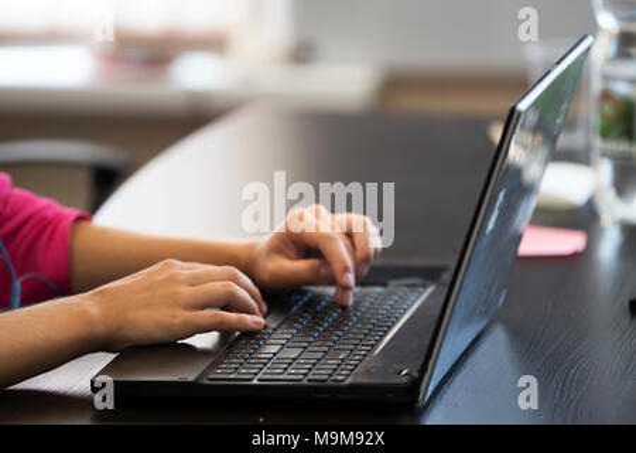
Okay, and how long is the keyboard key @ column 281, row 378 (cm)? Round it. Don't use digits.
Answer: Three centimetres.
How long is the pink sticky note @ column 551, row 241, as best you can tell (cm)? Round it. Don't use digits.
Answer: Seven centimetres.
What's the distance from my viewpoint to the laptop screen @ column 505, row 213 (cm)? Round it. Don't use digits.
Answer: One hundred thirty-five centimetres.
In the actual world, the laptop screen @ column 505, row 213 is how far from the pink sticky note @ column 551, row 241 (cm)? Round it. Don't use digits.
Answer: Forty-four centimetres.
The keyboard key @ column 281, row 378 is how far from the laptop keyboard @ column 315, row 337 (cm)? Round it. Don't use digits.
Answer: Eleven centimetres.
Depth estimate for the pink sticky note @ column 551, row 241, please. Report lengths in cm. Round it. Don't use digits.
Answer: One hundred seventy-seven centimetres.
